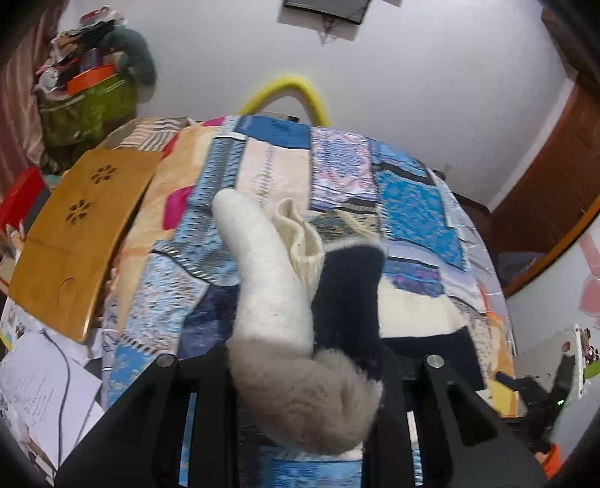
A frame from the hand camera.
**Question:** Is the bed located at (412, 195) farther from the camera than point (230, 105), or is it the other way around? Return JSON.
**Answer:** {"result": "point (230, 105)"}

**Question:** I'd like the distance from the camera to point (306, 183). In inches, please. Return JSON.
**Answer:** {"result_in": 20.3}

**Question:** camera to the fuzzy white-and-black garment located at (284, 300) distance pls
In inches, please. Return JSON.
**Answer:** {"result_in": 3.7}

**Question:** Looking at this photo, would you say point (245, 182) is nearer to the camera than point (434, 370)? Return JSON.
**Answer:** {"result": false}

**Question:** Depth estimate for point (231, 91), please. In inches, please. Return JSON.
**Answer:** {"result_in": 43.7}

